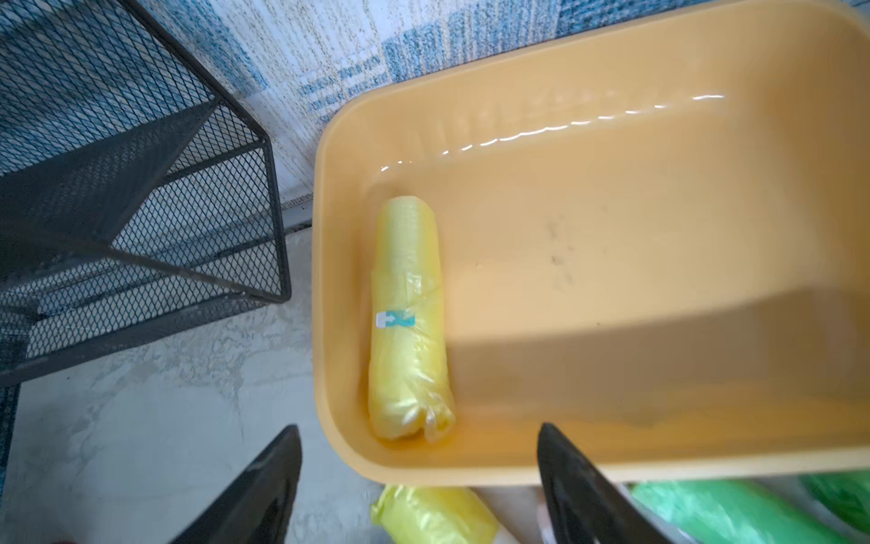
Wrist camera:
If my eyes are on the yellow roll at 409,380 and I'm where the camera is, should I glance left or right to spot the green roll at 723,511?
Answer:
Right.
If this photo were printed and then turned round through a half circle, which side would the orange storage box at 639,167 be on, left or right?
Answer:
Left.
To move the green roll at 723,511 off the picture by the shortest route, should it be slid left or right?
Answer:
Right.
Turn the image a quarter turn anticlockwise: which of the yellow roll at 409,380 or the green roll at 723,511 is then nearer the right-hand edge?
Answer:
The green roll.
